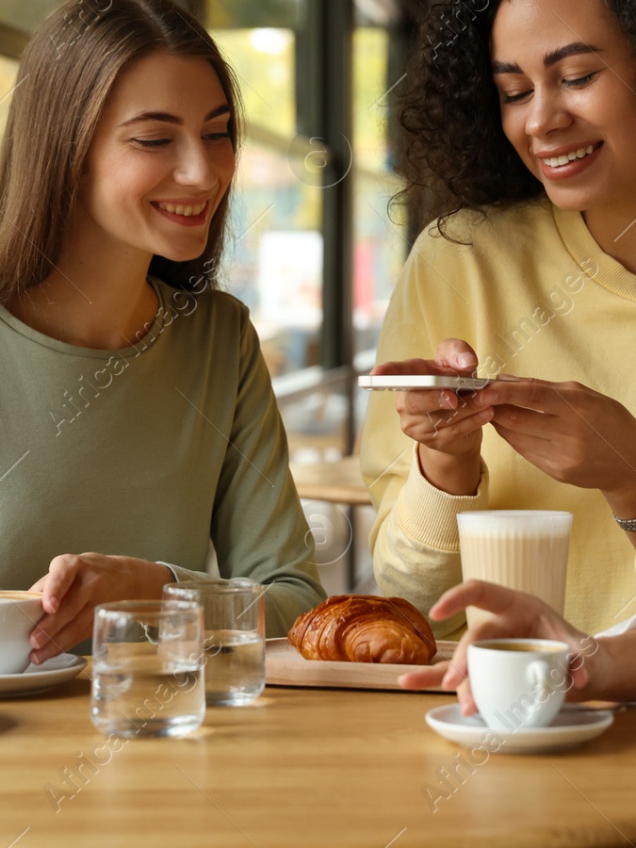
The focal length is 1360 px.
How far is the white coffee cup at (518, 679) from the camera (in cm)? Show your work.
Edge pixels: (470, 684), (568, 684)
True span ~ 7.6 cm
Apparent span = 568 - 470 = 98 px
Depth = focal length * true span / apparent span = 1360 * 7.6 / 98 = 105.5 cm
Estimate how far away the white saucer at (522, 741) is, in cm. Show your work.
Edge pixels: (424, 719), (613, 722)
True span ~ 14.6 cm
Apparent span = sqrt((613 - 424)**2 + (722 - 719)**2) = 189 px
Depth = focal length * true span / apparent span = 1360 * 14.6 / 189 = 105.1 cm
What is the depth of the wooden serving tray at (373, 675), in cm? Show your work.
Edge pixels: (265, 656), (449, 659)
True span ~ 17.5 cm
Apparent span = sqrt((449 - 265)**2 + (659 - 656)**2) = 184 px
Depth = focal length * true span / apparent span = 1360 * 17.5 / 184 = 129.3 cm
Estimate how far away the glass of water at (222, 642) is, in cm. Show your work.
Edge pixels: (215, 579), (215, 705)
True span ~ 11.2 cm
Apparent span = 705 - 579 = 126 px
Depth = focal length * true span / apparent span = 1360 * 11.2 / 126 = 120.9 cm
